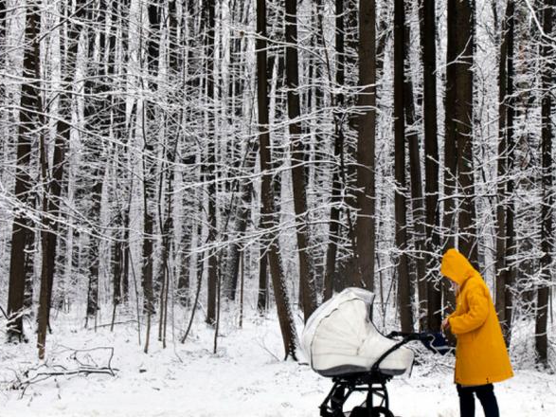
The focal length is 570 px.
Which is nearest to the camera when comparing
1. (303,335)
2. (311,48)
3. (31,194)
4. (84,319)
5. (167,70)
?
(303,335)

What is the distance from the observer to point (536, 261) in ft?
60.6

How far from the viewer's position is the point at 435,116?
12.4 meters

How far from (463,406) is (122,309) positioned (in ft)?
63.4

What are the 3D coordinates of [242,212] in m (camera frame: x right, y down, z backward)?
(-1.32, 0.16, -21.46)

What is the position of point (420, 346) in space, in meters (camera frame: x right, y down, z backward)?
(3.02, 2.93, -12.13)

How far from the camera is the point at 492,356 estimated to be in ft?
17.4

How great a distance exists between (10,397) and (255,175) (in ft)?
17.4

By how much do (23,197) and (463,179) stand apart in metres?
11.0

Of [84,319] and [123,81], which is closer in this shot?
[123,81]

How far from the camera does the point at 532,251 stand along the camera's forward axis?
12.9 metres

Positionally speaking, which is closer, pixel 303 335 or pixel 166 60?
pixel 303 335

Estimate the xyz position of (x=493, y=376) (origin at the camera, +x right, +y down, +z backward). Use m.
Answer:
(1.99, 1.56, -5.29)

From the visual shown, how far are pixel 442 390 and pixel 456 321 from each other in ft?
14.7

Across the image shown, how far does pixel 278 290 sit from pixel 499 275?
16.5 feet

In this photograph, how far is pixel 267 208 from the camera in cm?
1266

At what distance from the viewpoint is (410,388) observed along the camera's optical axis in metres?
9.45

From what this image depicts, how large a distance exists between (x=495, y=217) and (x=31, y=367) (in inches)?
389

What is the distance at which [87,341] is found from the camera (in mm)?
14364

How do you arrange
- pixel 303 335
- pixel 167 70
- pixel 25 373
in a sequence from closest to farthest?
pixel 303 335, pixel 25 373, pixel 167 70

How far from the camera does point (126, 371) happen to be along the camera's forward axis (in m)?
11.4

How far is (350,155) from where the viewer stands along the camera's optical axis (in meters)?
15.0

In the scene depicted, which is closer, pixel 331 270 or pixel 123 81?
pixel 123 81
